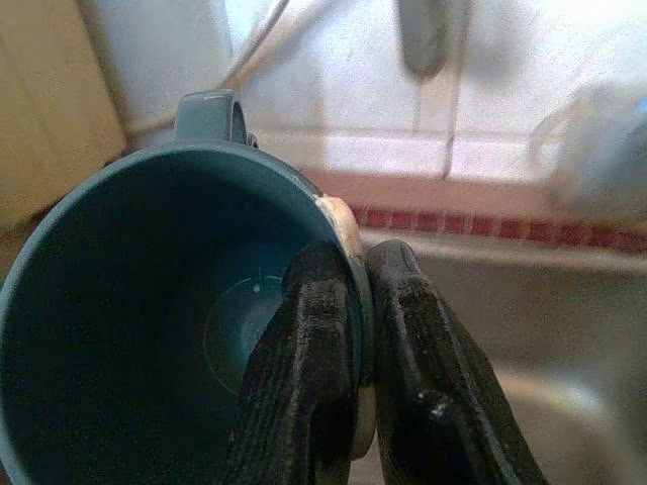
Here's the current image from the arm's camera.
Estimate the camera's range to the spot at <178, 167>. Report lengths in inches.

4 in

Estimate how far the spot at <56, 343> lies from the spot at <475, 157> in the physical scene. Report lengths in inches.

13 in

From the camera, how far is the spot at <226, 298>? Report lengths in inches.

6 in

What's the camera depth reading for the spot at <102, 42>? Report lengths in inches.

15 in

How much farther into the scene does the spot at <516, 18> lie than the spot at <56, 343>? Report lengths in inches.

8 in

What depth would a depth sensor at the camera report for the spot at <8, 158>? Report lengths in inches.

11 in

